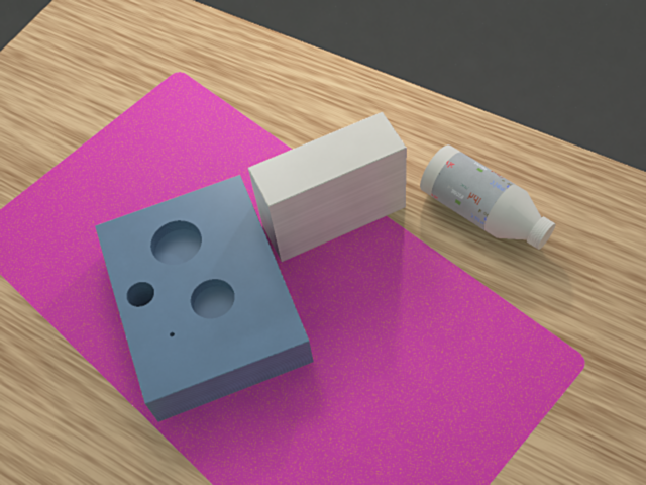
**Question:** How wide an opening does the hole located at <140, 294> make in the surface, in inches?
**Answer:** 1.1

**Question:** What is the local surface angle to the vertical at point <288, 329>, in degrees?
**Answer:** 90

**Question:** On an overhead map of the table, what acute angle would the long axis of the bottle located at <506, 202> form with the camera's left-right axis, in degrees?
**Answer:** 41

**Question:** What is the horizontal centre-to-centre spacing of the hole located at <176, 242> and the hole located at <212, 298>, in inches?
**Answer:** 3.0

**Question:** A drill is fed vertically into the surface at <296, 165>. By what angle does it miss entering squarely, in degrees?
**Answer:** 0

